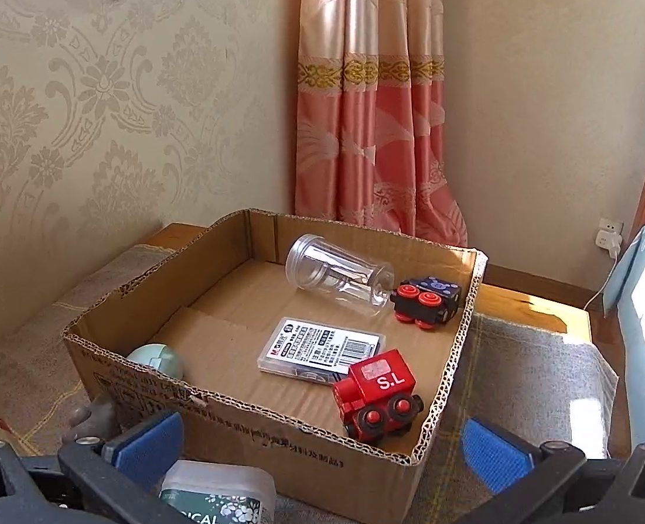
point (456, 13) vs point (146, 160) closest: Point (146, 160)
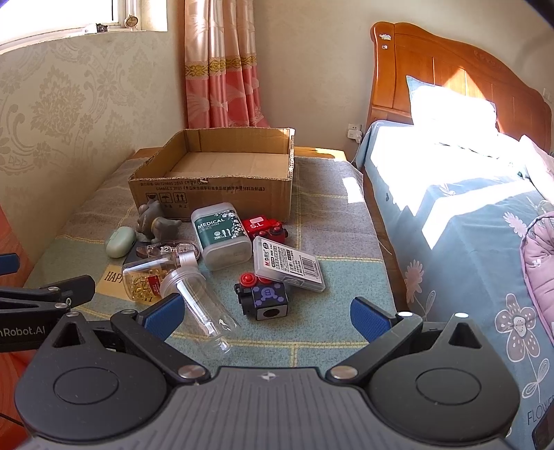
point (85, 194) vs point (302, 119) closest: Point (85, 194)
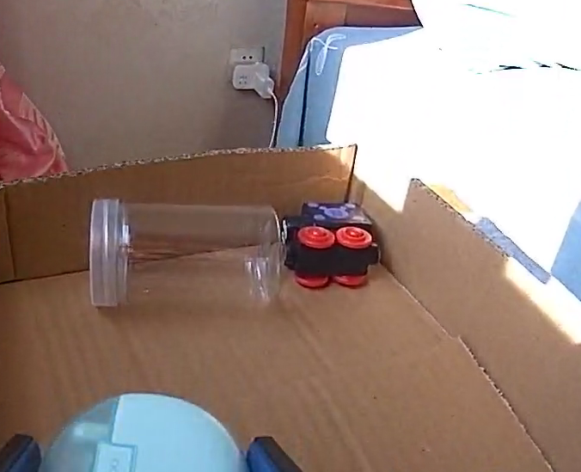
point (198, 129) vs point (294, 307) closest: Point (294, 307)
